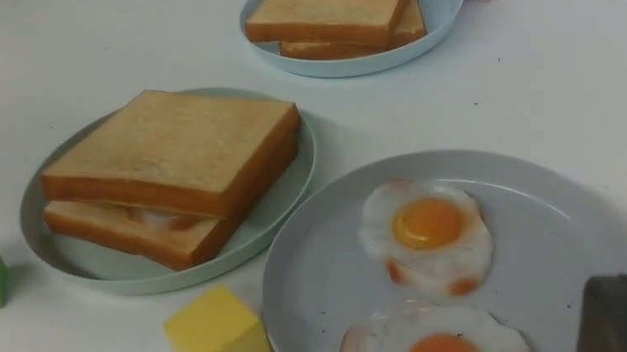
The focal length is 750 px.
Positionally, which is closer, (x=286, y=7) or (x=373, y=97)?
(x=373, y=97)

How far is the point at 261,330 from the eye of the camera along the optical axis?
0.36m

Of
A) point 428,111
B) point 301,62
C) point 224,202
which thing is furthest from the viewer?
point 301,62

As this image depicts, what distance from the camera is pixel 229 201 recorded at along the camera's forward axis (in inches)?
16.99

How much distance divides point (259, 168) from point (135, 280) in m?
0.10

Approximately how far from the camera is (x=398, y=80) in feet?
1.84

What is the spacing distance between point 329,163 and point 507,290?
0.16 metres

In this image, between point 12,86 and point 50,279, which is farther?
point 12,86

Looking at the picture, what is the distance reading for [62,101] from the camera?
617 millimetres

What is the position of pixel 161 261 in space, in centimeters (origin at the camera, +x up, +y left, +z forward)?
(-5.0, 8.9, 44.7)

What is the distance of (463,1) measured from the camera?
636mm

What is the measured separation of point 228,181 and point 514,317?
0.17 meters

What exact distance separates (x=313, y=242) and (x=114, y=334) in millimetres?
119

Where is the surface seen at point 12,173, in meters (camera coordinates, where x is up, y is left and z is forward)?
(0.002, 0.217, 0.552)

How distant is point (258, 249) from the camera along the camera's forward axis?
444mm

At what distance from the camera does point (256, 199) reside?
47.2 cm

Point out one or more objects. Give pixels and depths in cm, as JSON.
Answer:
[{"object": "grey plate", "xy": [533, 211], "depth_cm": 43.1}]

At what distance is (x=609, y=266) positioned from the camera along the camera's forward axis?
38.8cm
